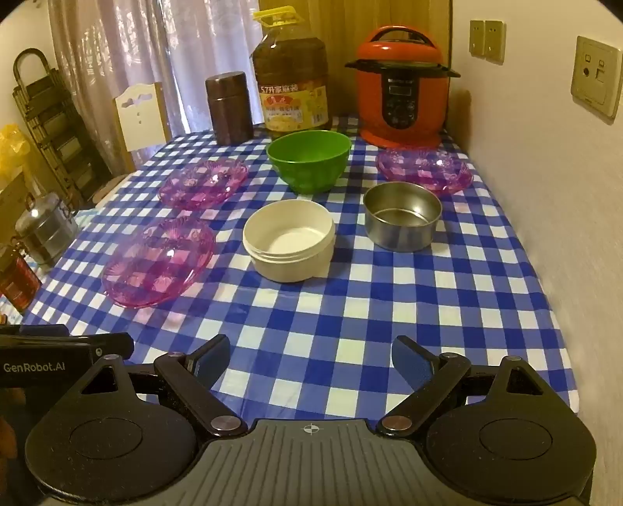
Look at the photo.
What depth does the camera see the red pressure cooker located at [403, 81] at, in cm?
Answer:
Looks like 46.6 centimeters.
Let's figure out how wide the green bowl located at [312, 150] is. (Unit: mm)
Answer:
Best guess: 122 millimeters.
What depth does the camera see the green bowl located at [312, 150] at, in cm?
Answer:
Depth: 53.2 centimeters.
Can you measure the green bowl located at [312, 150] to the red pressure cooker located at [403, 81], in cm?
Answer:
I get 23.6 centimeters.
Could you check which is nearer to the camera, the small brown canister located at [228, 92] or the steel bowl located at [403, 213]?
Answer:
The steel bowl is closer to the camera.
